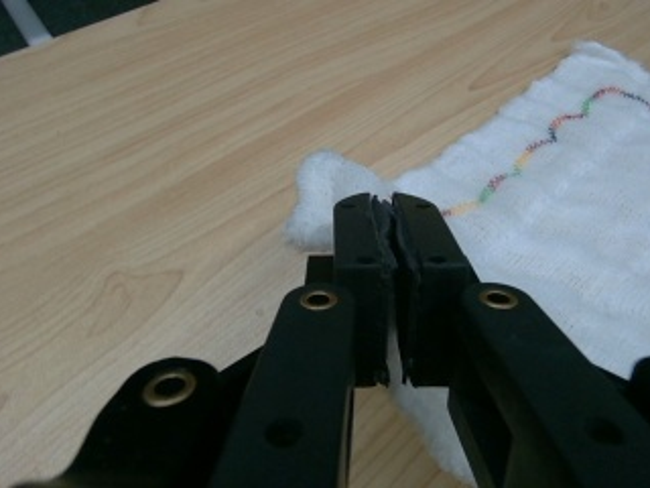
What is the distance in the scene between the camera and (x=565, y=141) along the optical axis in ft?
0.69

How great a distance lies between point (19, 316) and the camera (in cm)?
16.4

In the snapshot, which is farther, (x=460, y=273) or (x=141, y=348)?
(x=141, y=348)

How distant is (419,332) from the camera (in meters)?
0.08

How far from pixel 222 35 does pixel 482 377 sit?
0.842 ft

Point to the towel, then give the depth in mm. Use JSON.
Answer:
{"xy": [632, 214], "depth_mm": 185}

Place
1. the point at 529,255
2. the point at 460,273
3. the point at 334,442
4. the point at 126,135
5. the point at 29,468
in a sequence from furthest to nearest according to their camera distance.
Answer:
the point at 126,135, the point at 529,255, the point at 29,468, the point at 460,273, the point at 334,442

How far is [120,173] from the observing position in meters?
0.20

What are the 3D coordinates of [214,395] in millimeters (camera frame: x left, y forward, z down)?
(15, 61, 21)

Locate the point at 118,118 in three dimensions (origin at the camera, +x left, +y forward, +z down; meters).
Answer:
(0.101, 0.222, -0.061)

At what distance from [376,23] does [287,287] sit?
0.19 meters

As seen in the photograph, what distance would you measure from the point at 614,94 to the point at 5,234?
11.86 inches

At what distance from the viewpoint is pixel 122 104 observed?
8.96 inches

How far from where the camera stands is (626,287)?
0.539 feet

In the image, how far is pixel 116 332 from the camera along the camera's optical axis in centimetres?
15.9

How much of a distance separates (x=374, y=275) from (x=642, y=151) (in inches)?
7.85

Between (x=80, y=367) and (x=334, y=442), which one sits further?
(x=80, y=367)

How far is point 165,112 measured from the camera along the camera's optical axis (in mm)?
224
